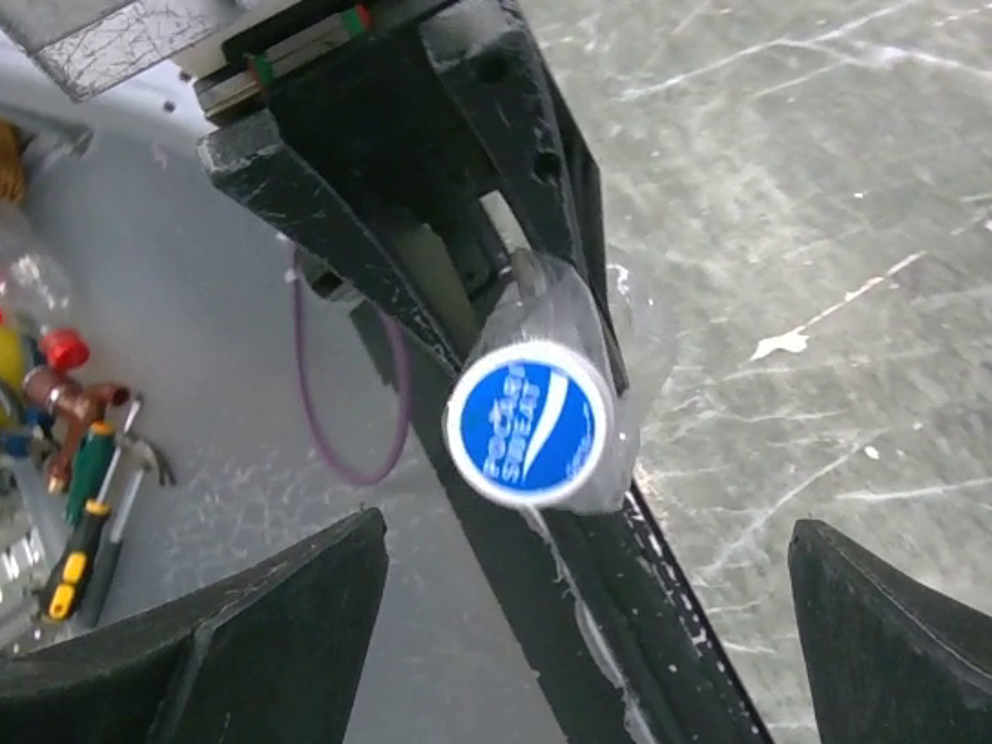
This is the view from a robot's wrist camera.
Which half of the photo could you skip when looking for the bottle @ [17, 272], left or right?
Answer: Right.
Turned a quarter turn clockwise, would the bottle @ [17, 272] sit above the blue-topped cap @ [533, 402] in the picture?
Answer: Yes.
Assuming identical actual sizes, which would cover fewer pixels: the blue-topped cap @ [533, 402] or the bottle @ [17, 272]?
Answer: The bottle.
